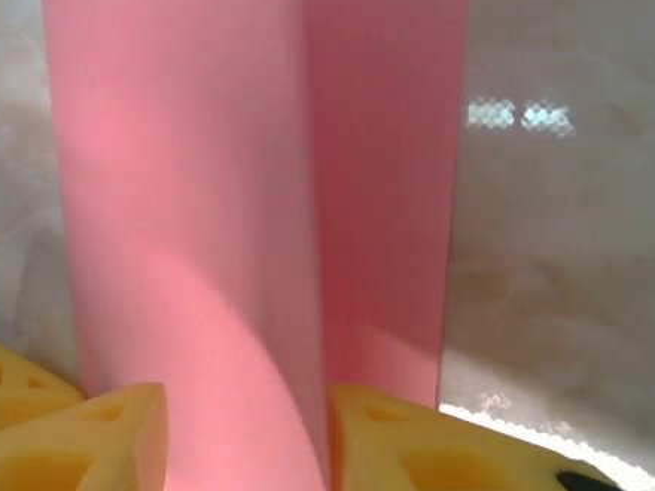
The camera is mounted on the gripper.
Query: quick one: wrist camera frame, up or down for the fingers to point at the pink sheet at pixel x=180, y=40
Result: Up.
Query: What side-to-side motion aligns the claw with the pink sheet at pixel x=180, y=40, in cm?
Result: Left 1.3 cm.
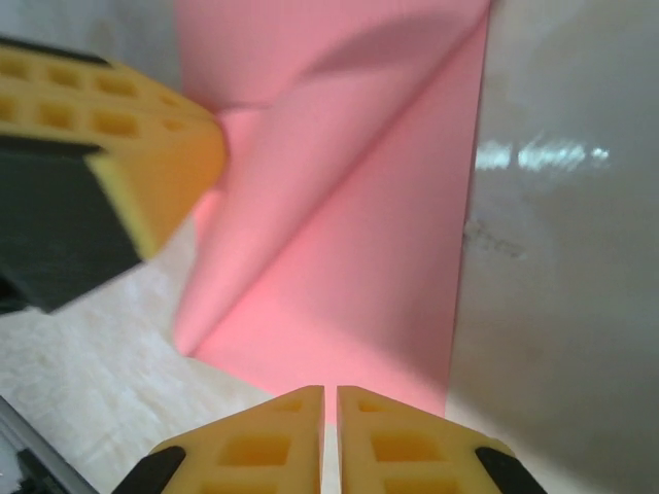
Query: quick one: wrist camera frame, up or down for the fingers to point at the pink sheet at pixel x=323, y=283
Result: Up.
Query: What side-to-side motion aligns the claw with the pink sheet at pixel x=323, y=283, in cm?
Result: Left 0.2 cm.
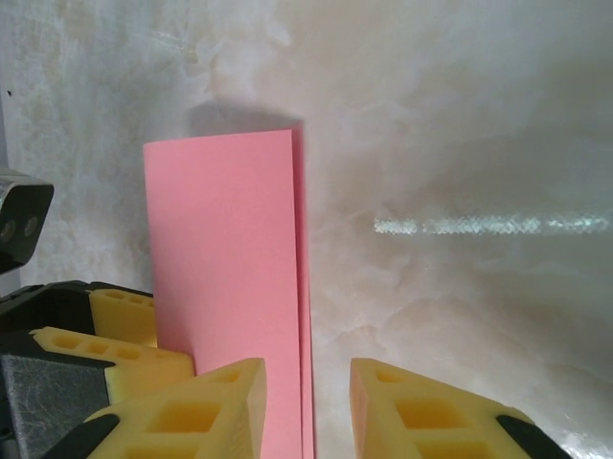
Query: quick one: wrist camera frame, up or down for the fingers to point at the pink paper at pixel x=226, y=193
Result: Up.
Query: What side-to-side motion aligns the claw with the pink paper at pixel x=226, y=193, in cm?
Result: Left 3.6 cm.
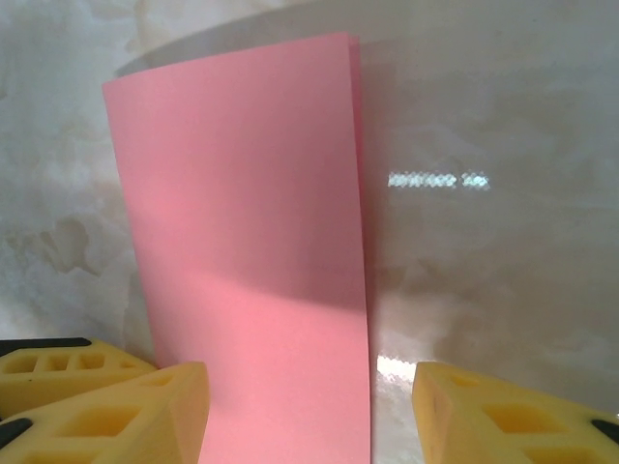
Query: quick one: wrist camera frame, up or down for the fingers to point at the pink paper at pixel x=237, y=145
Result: Up.
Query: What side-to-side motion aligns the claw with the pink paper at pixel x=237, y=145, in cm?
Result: Left 2.2 cm.
